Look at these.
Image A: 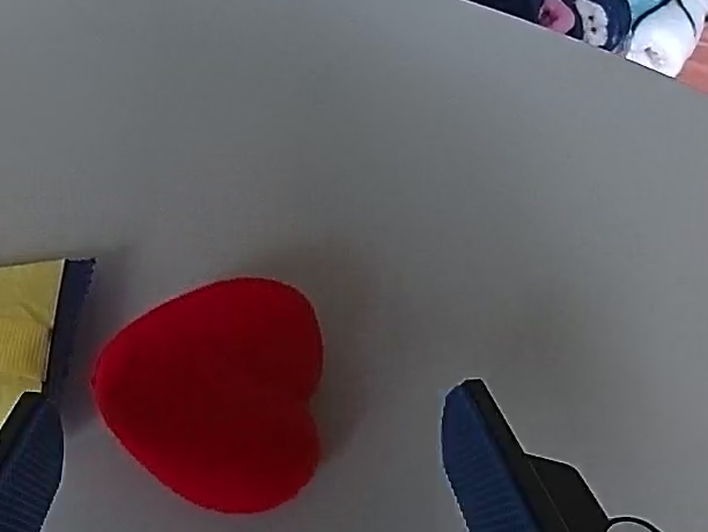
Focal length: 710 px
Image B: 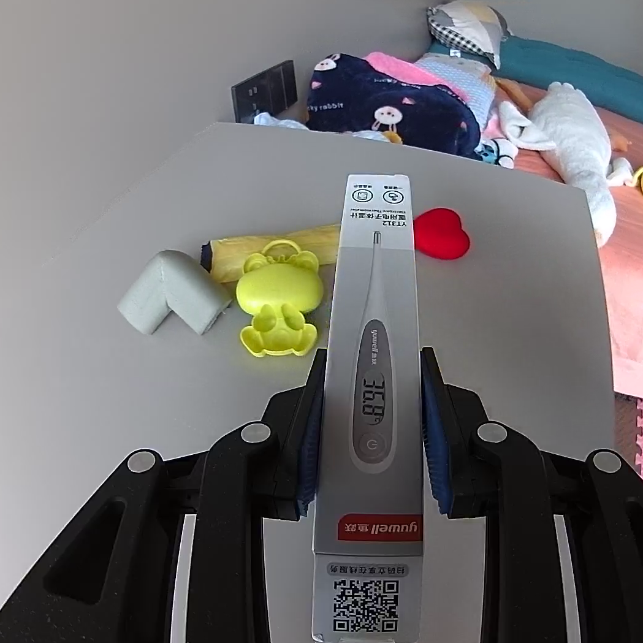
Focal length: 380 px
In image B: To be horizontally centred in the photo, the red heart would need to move left.
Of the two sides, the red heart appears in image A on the left.
